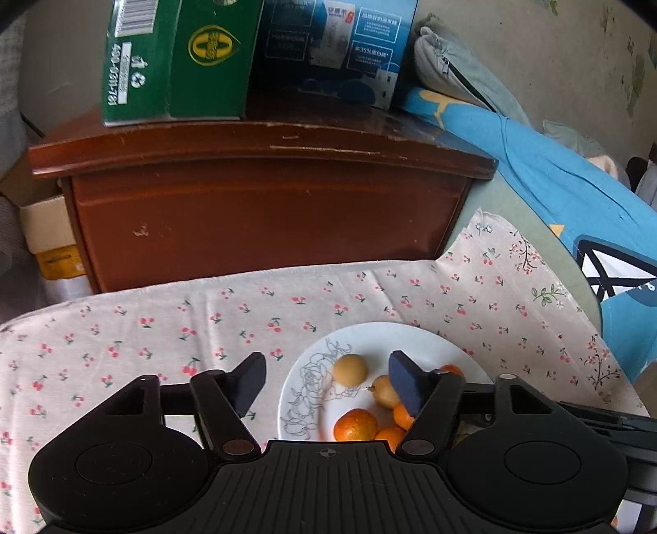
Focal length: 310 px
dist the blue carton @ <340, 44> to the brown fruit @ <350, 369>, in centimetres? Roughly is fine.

46 centimetres.

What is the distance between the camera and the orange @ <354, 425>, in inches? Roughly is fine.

8 inches.

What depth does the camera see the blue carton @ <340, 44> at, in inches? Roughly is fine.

15 inches.

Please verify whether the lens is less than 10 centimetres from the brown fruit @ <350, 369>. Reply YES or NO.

NO.

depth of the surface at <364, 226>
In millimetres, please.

342 millimetres.

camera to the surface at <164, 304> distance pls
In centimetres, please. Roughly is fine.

27 centimetres.

